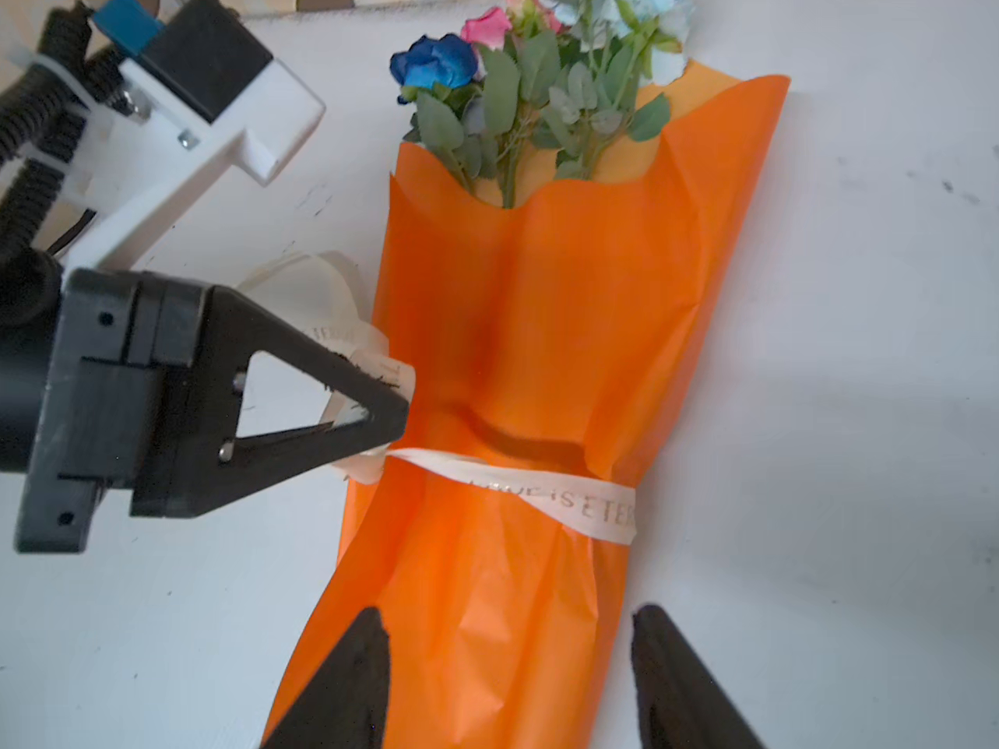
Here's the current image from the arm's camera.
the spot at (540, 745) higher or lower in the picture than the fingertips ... Lower
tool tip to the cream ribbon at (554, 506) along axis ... 12 cm
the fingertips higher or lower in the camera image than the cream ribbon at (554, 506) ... Lower
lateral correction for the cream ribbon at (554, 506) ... Right
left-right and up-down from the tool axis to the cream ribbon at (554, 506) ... Right 2 cm, then down 9 cm
